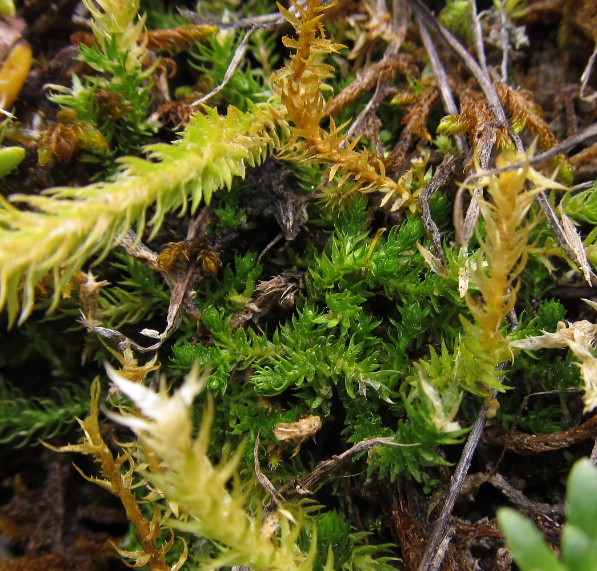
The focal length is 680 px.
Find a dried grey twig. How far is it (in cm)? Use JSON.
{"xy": [323, 472], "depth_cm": 7.0}
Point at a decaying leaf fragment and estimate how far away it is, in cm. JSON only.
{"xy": [297, 430], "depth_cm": 6.7}
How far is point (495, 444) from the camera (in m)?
0.074
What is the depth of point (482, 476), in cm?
7.2
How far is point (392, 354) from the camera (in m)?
0.073
